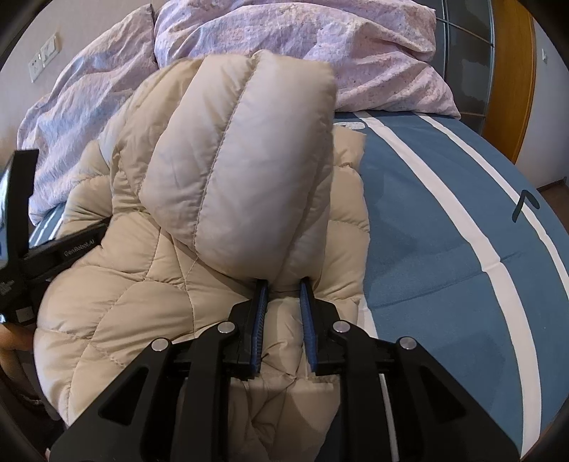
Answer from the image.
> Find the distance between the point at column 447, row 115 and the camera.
30.9 cm
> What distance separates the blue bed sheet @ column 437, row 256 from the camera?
13.7 cm
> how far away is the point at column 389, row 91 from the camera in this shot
28.4 cm
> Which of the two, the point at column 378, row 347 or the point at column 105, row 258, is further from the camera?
the point at column 105, row 258
